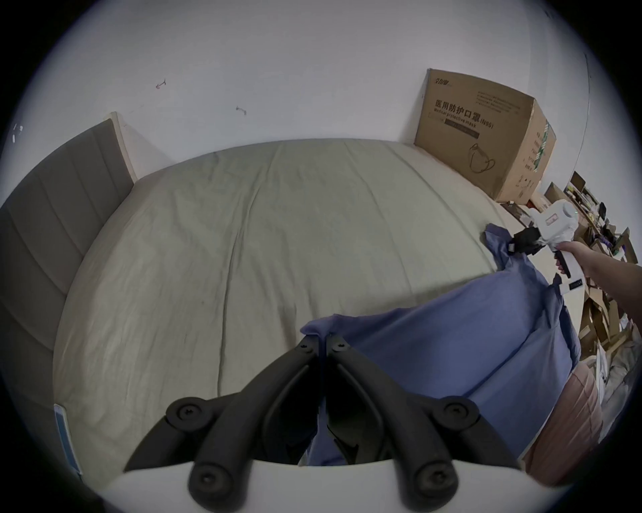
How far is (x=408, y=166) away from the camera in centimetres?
58.7

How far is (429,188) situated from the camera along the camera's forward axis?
48.1 cm

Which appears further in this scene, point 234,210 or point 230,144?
point 230,144

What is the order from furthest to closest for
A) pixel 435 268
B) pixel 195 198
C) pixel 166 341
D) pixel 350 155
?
1. pixel 350 155
2. pixel 195 198
3. pixel 435 268
4. pixel 166 341

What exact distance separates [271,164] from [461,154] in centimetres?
82.8

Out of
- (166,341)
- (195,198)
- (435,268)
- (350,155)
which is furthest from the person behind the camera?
(350,155)

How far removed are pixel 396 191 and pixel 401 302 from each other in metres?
0.313

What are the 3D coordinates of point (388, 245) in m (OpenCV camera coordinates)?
(0.114, -0.019, 0.309)

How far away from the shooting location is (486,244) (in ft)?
1.102

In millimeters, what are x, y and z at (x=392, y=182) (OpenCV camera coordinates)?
(198, -209, 478)

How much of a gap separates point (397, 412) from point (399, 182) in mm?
547

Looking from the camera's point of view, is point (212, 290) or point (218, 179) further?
point (218, 179)

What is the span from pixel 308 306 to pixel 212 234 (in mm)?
226

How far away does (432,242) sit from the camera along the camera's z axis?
32.2cm

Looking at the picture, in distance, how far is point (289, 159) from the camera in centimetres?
55.4

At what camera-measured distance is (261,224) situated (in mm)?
332

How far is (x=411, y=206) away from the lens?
39.8 centimetres

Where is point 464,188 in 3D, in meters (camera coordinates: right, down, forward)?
(0.526, -0.255, 0.541)

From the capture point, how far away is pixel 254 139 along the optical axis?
0.701m

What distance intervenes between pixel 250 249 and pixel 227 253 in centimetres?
3.9

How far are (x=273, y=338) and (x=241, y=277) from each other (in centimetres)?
10.4

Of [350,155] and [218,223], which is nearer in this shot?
[218,223]

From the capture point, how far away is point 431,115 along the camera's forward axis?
70.4 cm
